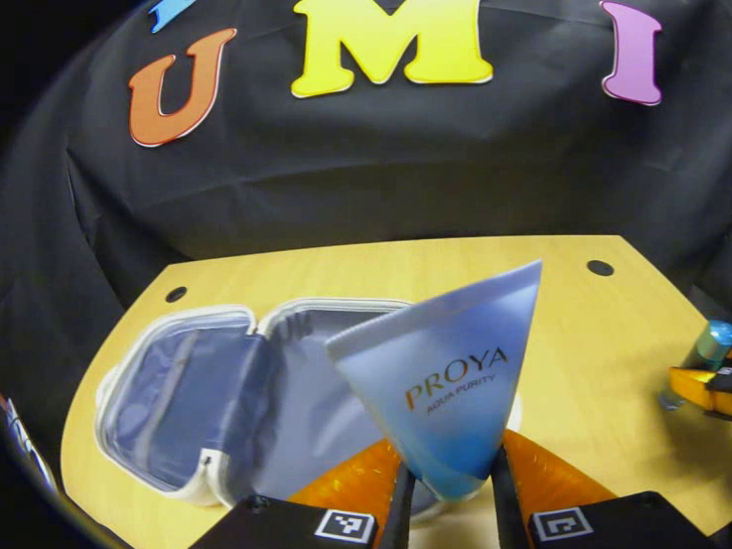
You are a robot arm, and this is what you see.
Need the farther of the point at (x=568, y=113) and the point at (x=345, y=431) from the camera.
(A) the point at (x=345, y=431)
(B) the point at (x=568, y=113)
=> B
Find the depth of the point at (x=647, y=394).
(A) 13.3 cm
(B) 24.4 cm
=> B
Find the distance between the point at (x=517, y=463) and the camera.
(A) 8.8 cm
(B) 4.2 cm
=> A
